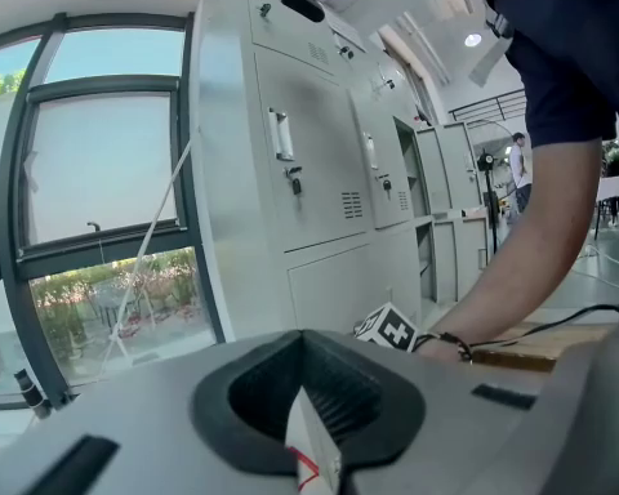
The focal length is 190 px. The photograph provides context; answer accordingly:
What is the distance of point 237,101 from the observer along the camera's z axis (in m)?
0.30

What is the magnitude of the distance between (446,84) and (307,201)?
3.98 m

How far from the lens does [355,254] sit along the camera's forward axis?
17.00 inches

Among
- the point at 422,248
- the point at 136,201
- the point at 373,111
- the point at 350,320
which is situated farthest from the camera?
the point at 422,248

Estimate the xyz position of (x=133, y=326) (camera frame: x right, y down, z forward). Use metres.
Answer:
(-0.730, 0.345, 0.611)

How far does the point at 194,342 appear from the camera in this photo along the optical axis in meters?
0.77

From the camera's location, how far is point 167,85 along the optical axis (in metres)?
0.60

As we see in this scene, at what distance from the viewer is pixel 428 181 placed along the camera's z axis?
0.81 metres

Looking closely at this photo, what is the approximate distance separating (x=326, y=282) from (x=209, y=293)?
2.117ft

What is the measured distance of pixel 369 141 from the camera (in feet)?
1.58

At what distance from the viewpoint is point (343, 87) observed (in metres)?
0.43

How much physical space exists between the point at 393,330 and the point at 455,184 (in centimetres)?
78.5

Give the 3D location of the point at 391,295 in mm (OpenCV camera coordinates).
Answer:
(236, 140, 536)

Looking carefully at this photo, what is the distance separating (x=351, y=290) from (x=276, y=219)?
0.748ft

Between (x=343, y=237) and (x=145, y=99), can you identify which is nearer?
(x=343, y=237)

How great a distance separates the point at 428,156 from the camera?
772 mm

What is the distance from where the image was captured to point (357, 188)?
44.6 centimetres

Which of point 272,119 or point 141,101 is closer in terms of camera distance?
point 272,119

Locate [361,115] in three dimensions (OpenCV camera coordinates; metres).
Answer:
(0.150, -0.367, 0.470)

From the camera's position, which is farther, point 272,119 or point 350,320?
point 350,320

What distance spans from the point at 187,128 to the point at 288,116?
2.312 feet

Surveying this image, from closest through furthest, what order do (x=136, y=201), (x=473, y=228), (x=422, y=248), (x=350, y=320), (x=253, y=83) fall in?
(x=253, y=83) < (x=350, y=320) < (x=136, y=201) < (x=473, y=228) < (x=422, y=248)

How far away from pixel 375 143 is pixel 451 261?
0.66 metres
